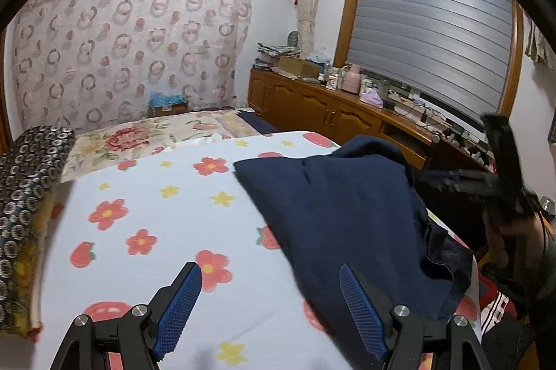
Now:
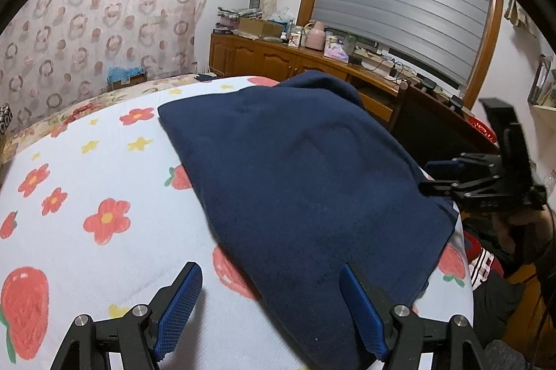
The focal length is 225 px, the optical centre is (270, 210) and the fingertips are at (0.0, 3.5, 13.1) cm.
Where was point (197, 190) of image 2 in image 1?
[286, 251]
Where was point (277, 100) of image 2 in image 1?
[340, 167]
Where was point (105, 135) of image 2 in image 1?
[182, 181]
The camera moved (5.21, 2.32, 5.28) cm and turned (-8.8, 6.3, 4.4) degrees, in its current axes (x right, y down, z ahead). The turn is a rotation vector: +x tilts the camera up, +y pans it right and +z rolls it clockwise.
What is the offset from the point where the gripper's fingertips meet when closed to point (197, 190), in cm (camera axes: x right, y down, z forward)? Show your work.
In image 1: (286, 251)
Lens distortion: small
With the camera's turn undone = (286, 251) rotated by (8.8, -6.3, -4.4) degrees = (263, 216)
Disparity in x = 263 − 197 = 66 px
Pixels from centre = 263 − 270 = -7 px
Depth = (focal length × move right − pixels from centre × move ahead) / disparity = (225 × 5.21 − (-7) × 5.28) / 66 = (1172.25 − (-36.96)) / 66 = 1209.21 / 66 = 18.3 cm
Right of the camera ≈ -6.2 cm
Down from the camera ≈ -1.7 cm
Offset = (right, down, depth) − fingertips = (-6.2, -1.7, 18.3) − (0.0, 3.5, 13.1) = (-6.2, -5.2, 5.2) cm
Would the fingertips close on that exact spot? no
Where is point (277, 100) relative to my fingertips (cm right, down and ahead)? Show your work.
In image 1: (340, 167)
Lens distortion: too large to triangulate
Depth ≈ 22.7 cm
Right of the camera ≈ 0.7 cm
Down from the camera ≈ -12.1 cm
Offset = (right, down, depth) − fingertips = (0.7, -12.1, 22.7) − (0.0, 3.5, 13.1) = (0.7, -15.6, 9.6) cm
Would the fingertips close on that exact spot? no
